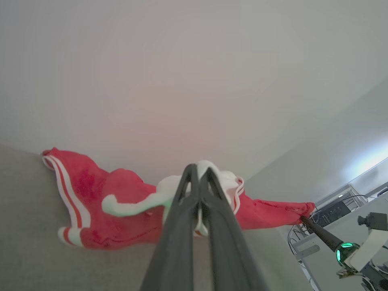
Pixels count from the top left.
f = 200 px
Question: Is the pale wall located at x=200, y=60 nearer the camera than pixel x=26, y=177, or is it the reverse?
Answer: pixel x=26, y=177

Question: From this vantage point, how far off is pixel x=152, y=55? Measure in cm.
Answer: 28.4 cm

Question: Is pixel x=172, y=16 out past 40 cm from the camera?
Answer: nope

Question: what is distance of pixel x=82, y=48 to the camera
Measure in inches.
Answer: 9.8 in

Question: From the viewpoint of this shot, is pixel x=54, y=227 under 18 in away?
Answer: yep

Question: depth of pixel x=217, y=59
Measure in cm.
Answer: 32.4 cm

